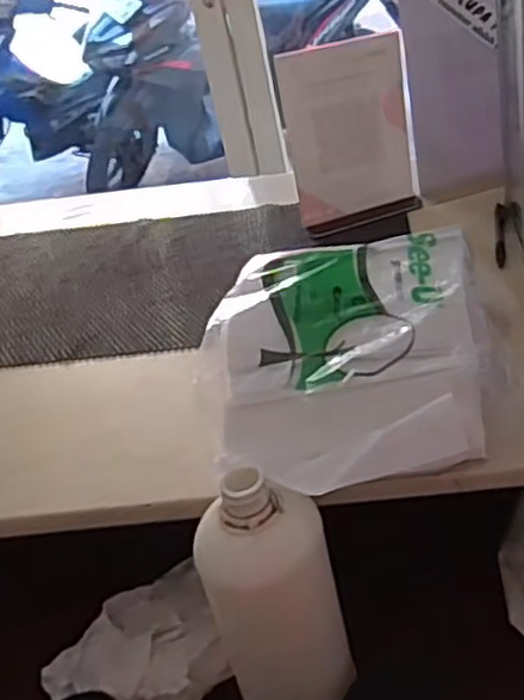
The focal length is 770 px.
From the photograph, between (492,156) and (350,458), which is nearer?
(350,458)

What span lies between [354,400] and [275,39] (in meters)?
2.080

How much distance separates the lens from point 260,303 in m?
0.618

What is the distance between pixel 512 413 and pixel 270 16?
6.806 ft

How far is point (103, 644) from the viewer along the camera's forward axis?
68.7 centimetres

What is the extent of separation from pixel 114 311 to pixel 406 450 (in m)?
0.426

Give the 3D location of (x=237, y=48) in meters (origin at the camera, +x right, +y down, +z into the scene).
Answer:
(-0.056, -0.683, 1.683)

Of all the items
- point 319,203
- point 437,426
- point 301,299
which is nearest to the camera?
point 437,426

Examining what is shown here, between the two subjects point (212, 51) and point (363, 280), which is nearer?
point (363, 280)

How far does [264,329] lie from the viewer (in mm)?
599

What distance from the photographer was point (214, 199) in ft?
3.493

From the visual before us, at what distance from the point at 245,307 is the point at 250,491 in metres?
0.169

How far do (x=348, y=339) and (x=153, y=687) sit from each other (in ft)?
0.983

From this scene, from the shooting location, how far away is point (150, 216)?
103.8 centimetres

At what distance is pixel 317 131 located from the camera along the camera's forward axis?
0.849 m

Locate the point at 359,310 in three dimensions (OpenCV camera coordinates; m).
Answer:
(0.077, -0.032, 0.595)

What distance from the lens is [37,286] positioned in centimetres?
91.7

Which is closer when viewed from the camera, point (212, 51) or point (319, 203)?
point (319, 203)

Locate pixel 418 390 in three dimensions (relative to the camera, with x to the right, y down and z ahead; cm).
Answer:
(10.8, 2.6, 52.2)

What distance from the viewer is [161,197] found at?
109.8 centimetres

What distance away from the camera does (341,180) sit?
2.895 feet

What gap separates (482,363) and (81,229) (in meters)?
0.631

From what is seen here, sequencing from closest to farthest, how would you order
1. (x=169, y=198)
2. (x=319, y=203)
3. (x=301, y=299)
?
1. (x=301, y=299)
2. (x=319, y=203)
3. (x=169, y=198)
